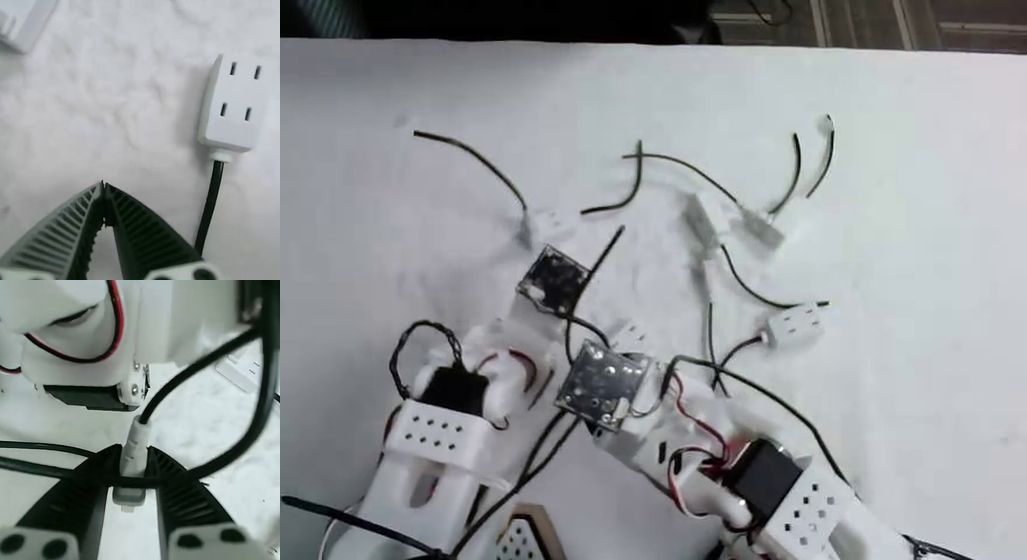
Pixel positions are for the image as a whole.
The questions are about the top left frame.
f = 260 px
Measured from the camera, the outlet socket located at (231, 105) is 11.9 cm away.
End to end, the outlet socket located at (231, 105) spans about 4.0 cm.
